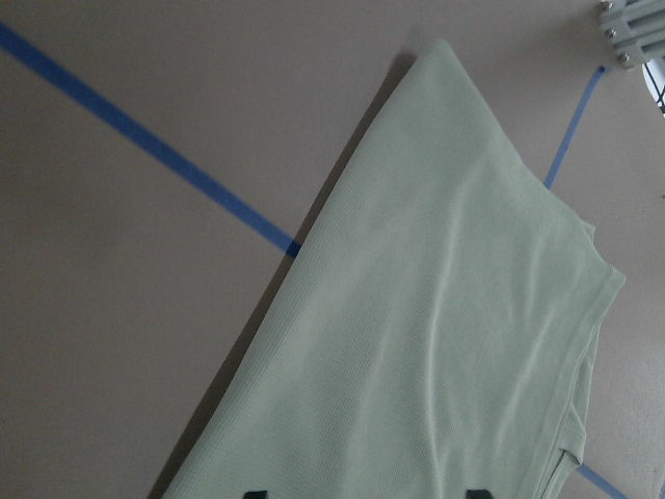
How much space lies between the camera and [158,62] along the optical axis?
0.816 ft

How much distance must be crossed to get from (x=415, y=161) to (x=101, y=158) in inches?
8.05

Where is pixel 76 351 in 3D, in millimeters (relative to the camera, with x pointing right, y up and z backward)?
(-122, -47, -229)

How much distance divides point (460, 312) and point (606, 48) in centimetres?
32.9

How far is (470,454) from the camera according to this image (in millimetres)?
373

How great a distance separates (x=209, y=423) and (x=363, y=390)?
100 millimetres

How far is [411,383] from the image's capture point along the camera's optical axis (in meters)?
0.338

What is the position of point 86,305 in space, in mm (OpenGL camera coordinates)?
(-118, -25, -231)

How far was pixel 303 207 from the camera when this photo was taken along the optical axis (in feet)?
0.970

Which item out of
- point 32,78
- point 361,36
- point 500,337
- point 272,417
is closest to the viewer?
point 32,78

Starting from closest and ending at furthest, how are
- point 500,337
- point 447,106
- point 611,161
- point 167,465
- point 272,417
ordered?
1. point 167,465
2. point 272,417
3. point 447,106
4. point 500,337
5. point 611,161

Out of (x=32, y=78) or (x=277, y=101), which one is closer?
(x=32, y=78)

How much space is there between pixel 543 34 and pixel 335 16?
8.90 inches

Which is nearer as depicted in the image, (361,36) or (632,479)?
(361,36)

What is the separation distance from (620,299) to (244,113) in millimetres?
435

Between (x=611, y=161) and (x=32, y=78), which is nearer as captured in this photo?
(x=32, y=78)

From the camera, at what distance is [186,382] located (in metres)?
0.257

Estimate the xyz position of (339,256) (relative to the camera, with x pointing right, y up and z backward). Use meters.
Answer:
(0.004, -0.002, -0.306)

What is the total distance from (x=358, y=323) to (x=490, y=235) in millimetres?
147

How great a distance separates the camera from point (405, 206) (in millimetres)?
340

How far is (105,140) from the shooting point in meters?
0.235

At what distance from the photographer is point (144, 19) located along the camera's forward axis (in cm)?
24.5

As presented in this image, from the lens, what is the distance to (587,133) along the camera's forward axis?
0.466 metres
